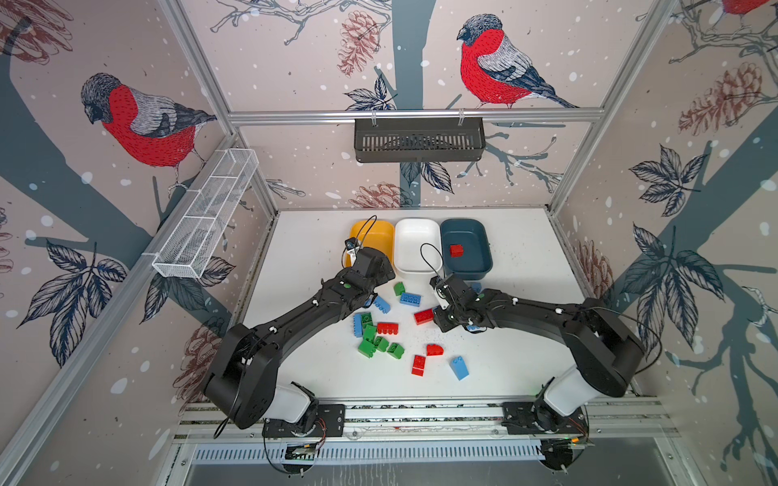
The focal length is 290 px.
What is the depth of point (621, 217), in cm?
88.2
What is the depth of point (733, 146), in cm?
57.2
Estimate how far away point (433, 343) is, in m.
0.865
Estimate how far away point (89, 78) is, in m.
0.554
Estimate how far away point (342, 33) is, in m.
0.804
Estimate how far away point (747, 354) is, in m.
0.564
